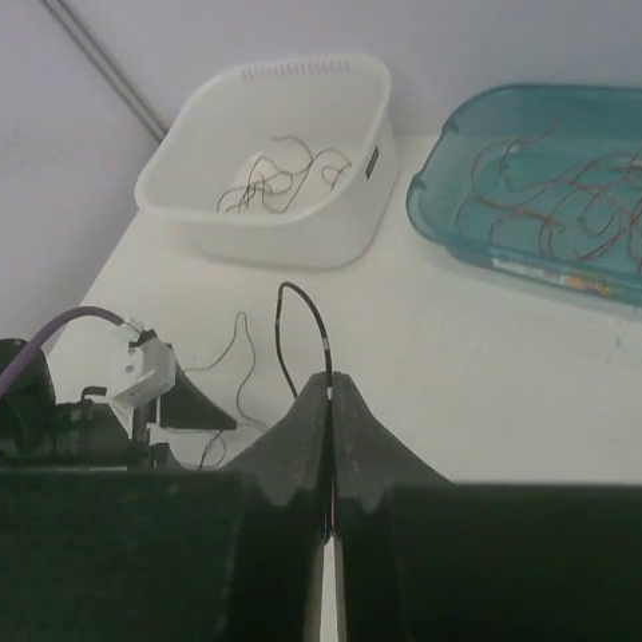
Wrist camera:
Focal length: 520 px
**Question:** I'm about to grab the white basket located at column 325, row 100. How wide is it?
Options: 36 cm | 132 cm | 19 cm | 69 cm
**Answer:** 36 cm

**Question:** Let me know the depth of the translucent teal plastic tub located at column 599, row 190.
Options: 99 cm | 244 cm | 63 cm | 155 cm
**Answer:** 63 cm

